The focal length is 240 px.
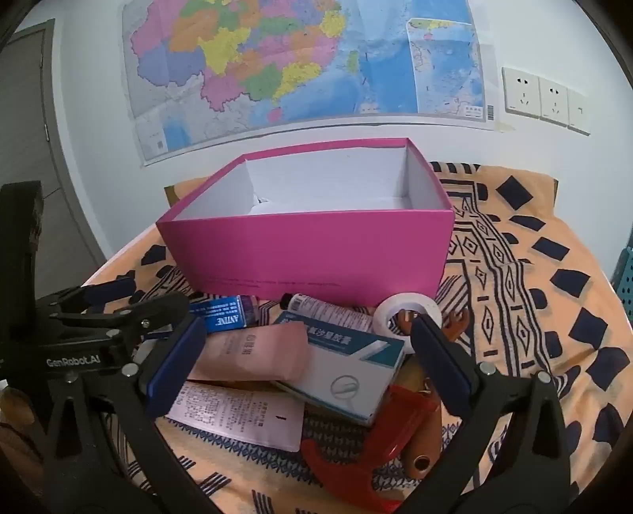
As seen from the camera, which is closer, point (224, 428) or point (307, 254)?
point (224, 428)

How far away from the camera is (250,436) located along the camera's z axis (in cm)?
12.4

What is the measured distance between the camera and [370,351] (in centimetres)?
15.6

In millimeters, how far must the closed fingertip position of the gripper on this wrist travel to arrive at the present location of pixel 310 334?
66

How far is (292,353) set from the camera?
0.529ft

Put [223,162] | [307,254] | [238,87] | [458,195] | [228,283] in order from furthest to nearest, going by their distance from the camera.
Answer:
[223,162], [238,87], [458,195], [228,283], [307,254]

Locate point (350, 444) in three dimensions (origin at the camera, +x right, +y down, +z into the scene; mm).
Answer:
(30, 133, 123)

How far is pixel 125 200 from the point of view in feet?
2.570

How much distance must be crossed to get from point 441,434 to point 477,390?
0.338 ft

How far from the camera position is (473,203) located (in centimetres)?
35.7

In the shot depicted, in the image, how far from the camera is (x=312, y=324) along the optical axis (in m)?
0.197

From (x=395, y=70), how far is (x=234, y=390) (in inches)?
19.38

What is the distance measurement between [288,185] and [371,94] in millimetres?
228

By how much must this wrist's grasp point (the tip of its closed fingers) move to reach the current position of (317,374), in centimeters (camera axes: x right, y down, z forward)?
(0.6, 5.1, 2.2)

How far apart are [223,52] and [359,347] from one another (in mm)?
582

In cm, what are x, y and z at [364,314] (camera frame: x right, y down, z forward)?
(5.5, 6.3, 22.1)

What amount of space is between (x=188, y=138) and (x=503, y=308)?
703mm

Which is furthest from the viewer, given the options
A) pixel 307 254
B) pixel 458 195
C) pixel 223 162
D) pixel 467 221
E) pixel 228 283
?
pixel 223 162

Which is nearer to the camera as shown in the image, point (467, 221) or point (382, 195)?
point (467, 221)

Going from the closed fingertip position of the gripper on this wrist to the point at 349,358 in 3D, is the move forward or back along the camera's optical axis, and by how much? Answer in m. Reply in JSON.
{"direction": "forward", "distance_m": 0.028}

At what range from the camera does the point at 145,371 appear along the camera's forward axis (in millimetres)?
60

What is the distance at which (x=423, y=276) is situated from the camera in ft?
0.631

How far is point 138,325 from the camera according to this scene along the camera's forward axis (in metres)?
0.103

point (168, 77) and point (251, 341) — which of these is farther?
point (168, 77)

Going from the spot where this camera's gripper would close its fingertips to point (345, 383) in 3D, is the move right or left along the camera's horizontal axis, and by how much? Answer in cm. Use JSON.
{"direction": "right", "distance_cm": 2.4}

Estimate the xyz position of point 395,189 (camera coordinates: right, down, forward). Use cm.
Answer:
(15.1, -10.1, 39.0)

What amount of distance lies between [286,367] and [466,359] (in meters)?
0.116
